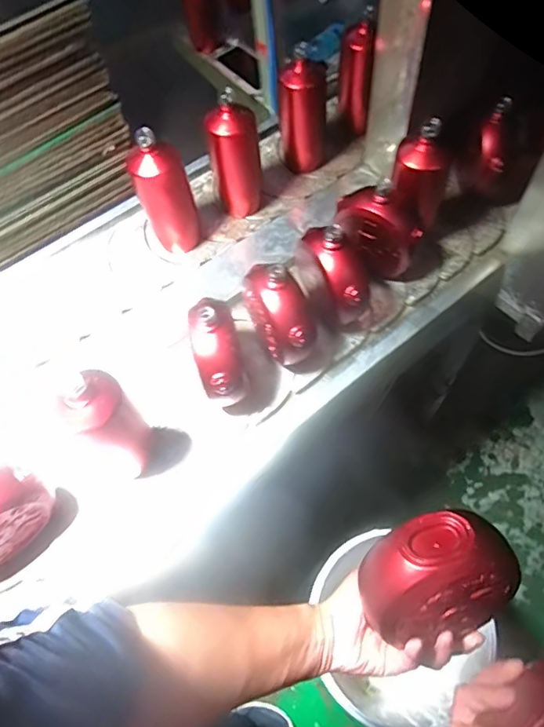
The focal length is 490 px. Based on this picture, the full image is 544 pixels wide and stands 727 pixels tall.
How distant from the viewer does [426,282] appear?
769 millimetres

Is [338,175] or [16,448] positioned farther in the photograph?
[338,175]

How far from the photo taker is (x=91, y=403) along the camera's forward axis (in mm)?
530

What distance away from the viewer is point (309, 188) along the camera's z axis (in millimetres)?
890

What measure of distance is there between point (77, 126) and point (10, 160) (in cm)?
22.9

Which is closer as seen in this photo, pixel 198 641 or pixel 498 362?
pixel 198 641

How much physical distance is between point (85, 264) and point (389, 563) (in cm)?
68.1

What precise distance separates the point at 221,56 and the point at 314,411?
0.920 metres

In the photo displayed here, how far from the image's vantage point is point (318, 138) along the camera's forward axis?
892mm

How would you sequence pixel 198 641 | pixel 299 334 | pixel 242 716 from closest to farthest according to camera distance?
pixel 198 641 < pixel 299 334 < pixel 242 716

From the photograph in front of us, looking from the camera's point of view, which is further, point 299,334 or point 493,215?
point 493,215

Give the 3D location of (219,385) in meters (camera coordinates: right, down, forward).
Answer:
(-0.065, 0.027, 0.610)

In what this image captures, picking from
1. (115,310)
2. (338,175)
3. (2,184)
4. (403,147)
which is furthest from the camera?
(2,184)

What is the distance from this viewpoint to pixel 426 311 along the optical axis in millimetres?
744

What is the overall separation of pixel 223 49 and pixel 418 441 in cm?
108.1

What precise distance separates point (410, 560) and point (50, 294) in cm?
68.1

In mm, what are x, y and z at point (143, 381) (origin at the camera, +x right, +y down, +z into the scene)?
(-194, 28, 741)

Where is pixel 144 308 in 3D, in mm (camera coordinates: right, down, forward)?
(-206, -89, 793)

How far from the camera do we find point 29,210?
1592mm

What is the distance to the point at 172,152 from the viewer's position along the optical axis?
2.358 feet

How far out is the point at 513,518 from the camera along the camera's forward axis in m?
1.260

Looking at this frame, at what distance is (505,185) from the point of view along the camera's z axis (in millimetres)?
825

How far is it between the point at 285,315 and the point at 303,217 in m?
0.287
